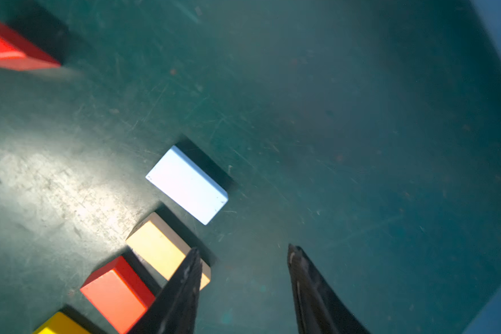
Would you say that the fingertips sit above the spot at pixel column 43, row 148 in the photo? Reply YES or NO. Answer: NO
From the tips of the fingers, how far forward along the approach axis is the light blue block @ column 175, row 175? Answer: about 0.064 m
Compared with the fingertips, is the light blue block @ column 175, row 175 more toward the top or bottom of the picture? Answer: top
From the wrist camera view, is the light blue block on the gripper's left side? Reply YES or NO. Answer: YES
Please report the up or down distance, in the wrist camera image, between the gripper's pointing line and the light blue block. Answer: up 0.012 m
